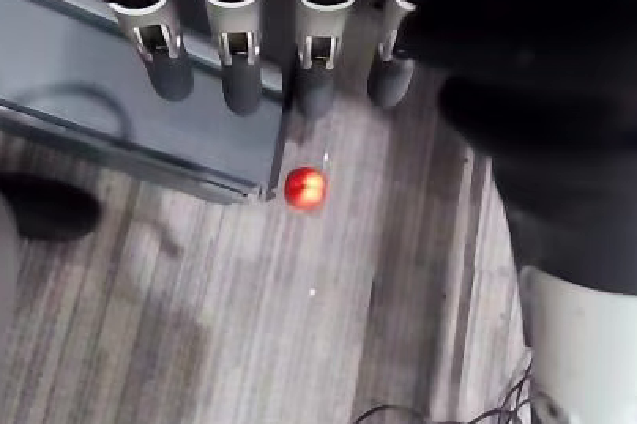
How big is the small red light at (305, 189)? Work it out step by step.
True size ~ 6.0 cm
Edge pixels: (305, 167), (305, 210)
Size in the image = 210 - 167 = 43 px
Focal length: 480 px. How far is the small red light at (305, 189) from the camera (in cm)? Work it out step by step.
Depth = focal length * true size / size in the image = 480 * 6.0 / 43 = 67.0 cm
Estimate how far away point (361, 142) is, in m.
0.78
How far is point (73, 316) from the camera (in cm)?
55.3
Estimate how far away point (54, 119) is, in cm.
42.2
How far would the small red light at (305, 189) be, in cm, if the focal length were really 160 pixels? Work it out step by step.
Depth = focal length * true size / size in the image = 160 * 6.0 / 43 = 22.3 cm
